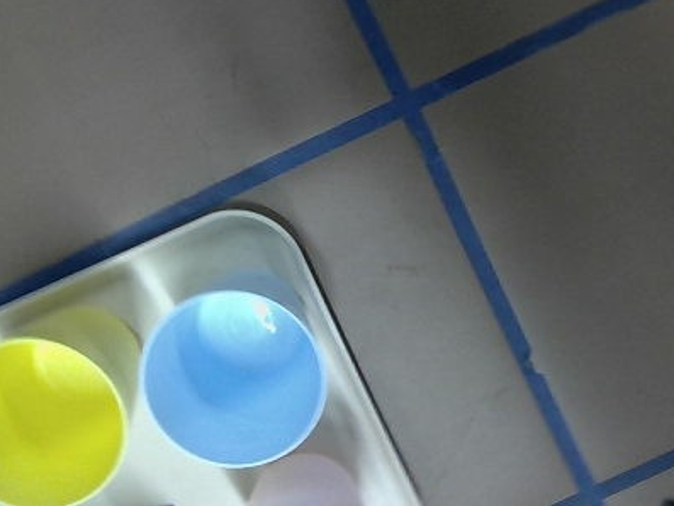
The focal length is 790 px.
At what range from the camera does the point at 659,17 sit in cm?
38.8

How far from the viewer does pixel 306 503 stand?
354 millimetres

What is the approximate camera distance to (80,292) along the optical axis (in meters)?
0.402

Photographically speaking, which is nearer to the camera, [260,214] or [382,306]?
[260,214]

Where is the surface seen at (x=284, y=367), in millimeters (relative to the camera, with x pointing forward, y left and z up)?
(389, 26, -56)

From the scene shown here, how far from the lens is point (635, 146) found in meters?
0.401

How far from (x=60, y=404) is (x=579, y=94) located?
0.305 meters

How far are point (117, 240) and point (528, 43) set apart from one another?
0.751ft

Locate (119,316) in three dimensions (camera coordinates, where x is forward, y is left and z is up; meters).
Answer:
(0.406, 0.111, -0.033)

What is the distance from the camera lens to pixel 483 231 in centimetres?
40.7

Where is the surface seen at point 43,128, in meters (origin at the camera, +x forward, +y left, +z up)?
(0.390, 0.145, 0.062)

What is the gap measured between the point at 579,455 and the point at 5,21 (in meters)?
0.372

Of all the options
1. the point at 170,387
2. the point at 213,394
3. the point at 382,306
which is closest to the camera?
the point at 170,387

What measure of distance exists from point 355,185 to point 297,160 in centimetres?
3.2

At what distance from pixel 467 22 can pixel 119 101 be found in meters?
0.176

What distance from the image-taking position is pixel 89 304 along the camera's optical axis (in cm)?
40.4

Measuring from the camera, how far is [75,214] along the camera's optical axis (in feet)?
1.307

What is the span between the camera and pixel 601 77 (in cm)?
39.3

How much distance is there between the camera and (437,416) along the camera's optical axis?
1.398 feet

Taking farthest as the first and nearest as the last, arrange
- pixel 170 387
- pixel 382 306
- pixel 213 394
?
pixel 382 306
pixel 213 394
pixel 170 387

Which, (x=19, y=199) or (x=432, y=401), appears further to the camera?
(x=432, y=401)

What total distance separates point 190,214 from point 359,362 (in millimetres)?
117

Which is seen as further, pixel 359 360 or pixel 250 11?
pixel 359 360
